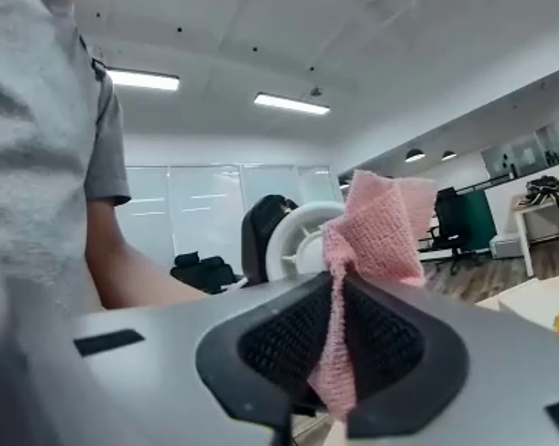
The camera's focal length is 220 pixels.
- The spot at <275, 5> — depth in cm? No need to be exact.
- 192 cm.
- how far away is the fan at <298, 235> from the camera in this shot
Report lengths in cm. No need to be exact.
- 14 cm.
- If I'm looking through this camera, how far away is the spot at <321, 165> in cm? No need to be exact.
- 453 cm.
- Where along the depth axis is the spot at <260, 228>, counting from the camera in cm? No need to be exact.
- 15 cm.
